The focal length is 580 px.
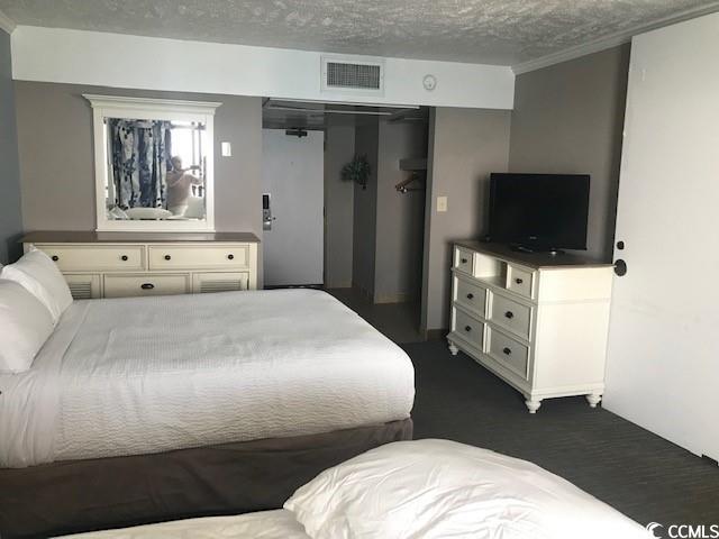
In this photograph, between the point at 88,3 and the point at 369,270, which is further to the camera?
the point at 369,270

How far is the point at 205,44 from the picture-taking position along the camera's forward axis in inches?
168

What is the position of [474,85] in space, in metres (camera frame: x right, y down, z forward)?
(0.98, -1.56, 4.93)

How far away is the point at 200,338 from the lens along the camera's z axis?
2574mm

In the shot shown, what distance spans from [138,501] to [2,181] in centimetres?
261

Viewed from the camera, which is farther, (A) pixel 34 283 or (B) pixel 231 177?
(B) pixel 231 177

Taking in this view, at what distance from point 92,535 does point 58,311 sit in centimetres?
170

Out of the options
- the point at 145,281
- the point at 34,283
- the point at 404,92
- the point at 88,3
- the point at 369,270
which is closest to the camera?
the point at 34,283

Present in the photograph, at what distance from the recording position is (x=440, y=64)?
15.8 ft

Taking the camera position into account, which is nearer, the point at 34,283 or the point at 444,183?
the point at 34,283

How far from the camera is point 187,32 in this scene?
3994 millimetres

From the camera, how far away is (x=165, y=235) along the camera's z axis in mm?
4328

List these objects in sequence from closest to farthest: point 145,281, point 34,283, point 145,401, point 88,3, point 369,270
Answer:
point 145,401 → point 34,283 → point 88,3 → point 145,281 → point 369,270

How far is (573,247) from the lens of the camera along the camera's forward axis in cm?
399

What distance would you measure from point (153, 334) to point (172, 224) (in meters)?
2.08

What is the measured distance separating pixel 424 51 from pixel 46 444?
3659 mm

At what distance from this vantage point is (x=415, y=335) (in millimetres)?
5375

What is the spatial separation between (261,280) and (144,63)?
5.94ft

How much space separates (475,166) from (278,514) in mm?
4075

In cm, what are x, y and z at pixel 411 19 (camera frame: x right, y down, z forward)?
(32, -153, 354)

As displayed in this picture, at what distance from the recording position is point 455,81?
16.0ft

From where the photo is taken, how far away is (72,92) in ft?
13.7

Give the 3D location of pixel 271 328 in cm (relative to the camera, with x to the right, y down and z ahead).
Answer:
(-42, 28, 276)
